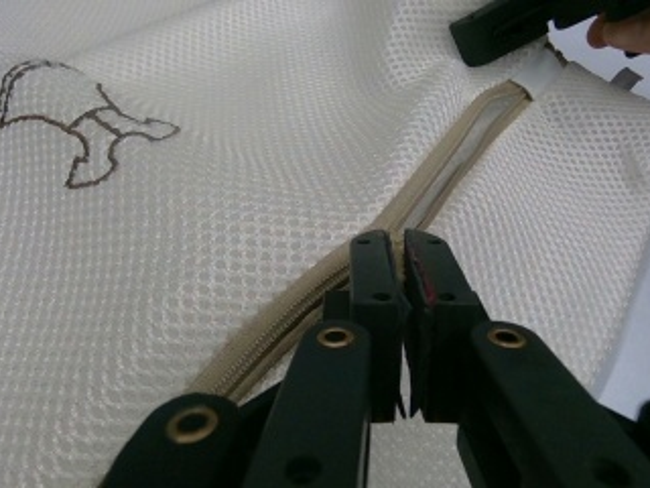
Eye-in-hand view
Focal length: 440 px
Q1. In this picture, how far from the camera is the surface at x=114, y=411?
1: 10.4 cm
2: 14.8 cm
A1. 1

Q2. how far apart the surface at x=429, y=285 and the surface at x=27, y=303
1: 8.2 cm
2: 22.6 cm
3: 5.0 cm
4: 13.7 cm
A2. 4

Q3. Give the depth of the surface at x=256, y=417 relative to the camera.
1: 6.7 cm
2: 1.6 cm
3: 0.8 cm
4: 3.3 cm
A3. 1

